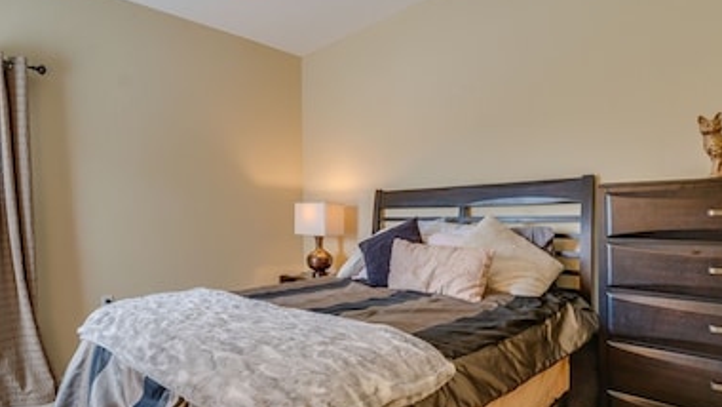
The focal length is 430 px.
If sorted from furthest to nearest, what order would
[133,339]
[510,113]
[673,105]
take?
[510,113] → [673,105] → [133,339]

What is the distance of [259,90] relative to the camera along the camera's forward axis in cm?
392

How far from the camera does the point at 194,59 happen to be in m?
3.49

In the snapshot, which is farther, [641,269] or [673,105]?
[673,105]

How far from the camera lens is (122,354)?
1433mm

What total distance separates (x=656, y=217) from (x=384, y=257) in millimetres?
1384

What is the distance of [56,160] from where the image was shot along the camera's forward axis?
2.80 metres

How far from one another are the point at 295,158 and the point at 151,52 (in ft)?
4.91

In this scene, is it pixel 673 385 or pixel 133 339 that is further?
pixel 673 385

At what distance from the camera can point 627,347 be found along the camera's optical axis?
185cm

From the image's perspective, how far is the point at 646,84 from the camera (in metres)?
2.32

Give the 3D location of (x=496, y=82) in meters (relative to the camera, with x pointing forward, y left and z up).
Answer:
(2.89, -0.86, 0.77)

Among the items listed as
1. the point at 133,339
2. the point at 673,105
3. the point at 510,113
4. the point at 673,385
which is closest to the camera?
the point at 133,339

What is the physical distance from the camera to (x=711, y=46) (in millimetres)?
2145

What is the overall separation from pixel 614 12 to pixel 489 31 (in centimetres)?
73

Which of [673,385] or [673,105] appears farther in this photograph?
[673,105]

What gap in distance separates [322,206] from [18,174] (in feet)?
6.55

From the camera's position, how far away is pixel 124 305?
1.82m

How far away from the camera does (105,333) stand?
1.62m

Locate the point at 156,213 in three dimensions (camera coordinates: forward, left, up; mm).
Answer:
(3233, 1559, -90)

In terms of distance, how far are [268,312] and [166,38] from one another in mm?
2614

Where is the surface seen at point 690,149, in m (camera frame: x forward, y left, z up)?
(2.16, -1.57, 0.25)

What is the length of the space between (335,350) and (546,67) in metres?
2.24
